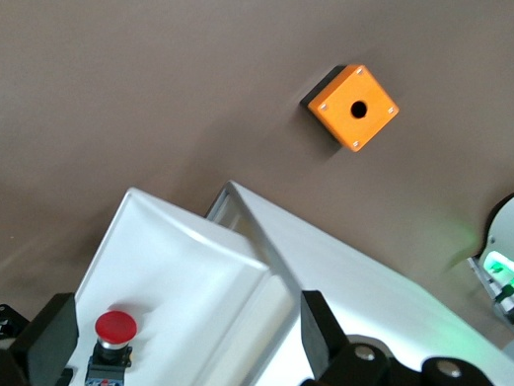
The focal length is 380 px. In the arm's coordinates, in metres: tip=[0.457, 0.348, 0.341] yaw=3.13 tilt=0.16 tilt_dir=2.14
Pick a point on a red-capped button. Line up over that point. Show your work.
Red-capped button: pixel (115, 326)
Spot straight below the gripper: (178, 140)
Gap right in the image ≈ -0.060 m
Gap up in the image ≈ -0.122 m
Image right, in the arm's axes = (cos(yaw), sin(yaw)) = (cos(3.13), sin(3.13)) = (-1.000, 0.012)
Image up, in the arm's axes = (-sin(yaw), cos(yaw)) = (-0.012, -1.000)
Move = gap right · image right + gap up · image up = -0.060 · (-1.000, 0.012) + (-0.122) · (-0.012, -1.000) = (0.061, 0.121) m
New position = tip + move = (0.457, 0.348) + (0.061, 0.121) = (0.518, 0.469) m
Distance to move = √(0.061² + 0.121²) = 0.136 m
Lined up before moving (within 0.02 m)? 0.136 ≥ 0.02, so no
